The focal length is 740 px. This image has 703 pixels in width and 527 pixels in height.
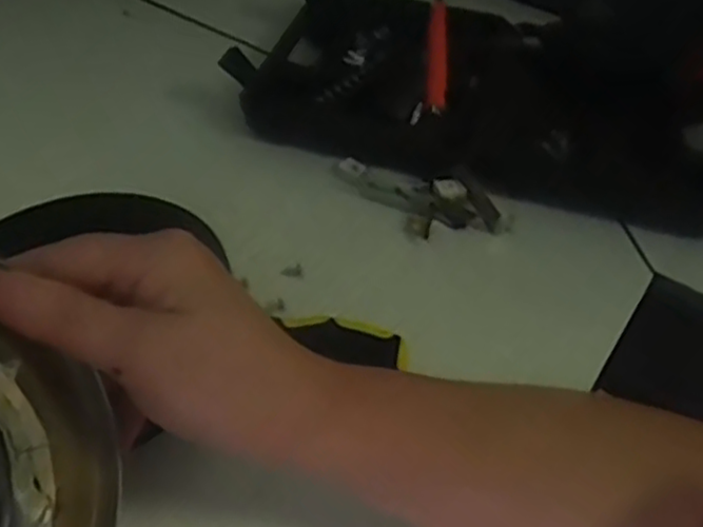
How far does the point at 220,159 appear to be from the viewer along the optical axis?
0.511 m

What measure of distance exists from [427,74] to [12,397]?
0.413 m

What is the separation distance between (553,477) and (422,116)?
312 mm

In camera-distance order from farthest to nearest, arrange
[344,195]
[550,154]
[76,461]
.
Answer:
1. [550,154]
2. [344,195]
3. [76,461]

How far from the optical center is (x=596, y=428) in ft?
1.014

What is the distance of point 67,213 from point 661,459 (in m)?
0.314

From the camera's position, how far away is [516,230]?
47.1cm

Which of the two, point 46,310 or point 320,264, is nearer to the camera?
point 46,310

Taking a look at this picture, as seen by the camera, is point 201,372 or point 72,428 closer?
point 201,372

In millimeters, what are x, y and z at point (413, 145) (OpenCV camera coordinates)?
(43, -82, 518)

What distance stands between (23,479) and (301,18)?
48.3 centimetres

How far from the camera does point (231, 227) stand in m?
0.451

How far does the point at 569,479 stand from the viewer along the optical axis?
291mm

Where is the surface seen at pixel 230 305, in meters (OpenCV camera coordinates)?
(-0.039, 0.013, 0.236)

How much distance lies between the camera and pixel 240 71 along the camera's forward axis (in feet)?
1.705

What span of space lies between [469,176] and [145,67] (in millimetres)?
278

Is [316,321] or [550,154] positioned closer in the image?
[316,321]

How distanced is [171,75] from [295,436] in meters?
0.420

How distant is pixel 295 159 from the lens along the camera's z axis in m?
0.510

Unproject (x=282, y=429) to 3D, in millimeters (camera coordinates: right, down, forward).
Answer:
(-21, 52, 228)

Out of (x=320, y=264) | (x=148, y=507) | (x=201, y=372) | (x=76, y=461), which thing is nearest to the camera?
(x=201, y=372)

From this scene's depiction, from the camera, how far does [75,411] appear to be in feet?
0.828

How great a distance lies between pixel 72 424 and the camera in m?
0.251
